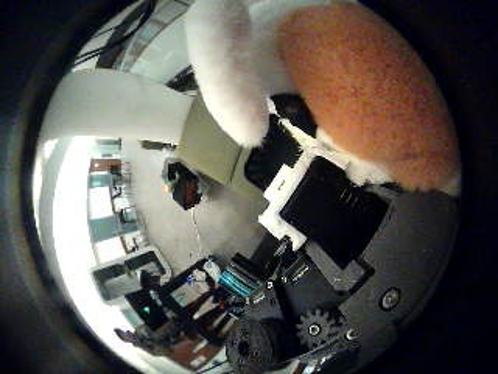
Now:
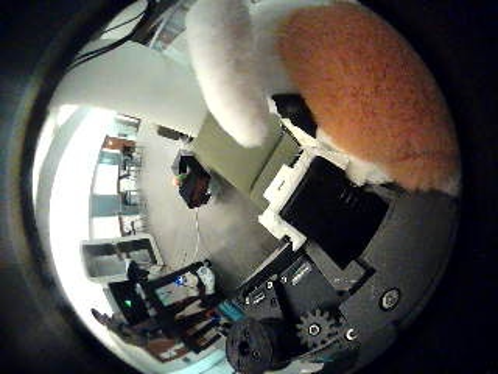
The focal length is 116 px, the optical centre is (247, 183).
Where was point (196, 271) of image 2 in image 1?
[203, 267]
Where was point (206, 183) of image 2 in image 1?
[195, 184]
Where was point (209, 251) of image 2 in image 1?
[211, 248]
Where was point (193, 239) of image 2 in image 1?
[195, 239]
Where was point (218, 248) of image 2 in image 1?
[220, 244]
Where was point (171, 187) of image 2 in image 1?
[164, 196]
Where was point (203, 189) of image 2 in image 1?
[193, 190]
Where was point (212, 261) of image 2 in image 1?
[216, 256]
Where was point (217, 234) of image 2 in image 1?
[216, 232]
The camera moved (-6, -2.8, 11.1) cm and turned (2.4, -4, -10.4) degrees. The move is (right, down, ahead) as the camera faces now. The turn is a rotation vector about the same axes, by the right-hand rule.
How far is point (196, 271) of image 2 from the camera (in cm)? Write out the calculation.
In image 1: (203, 267)
Lens distortion: too large to triangulate
Estimated depth ≈ 102.4 cm
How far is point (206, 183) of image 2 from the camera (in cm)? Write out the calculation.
In image 1: (195, 184)
Lens distortion: small
Without the rotation = (195, 184) rotated by (-2.4, 4, 10.4) degrees = (205, 180)
Parallax in y = 180 − 183 = -3 px, too small to triangulate
Estimated depth ≈ 99.0 cm
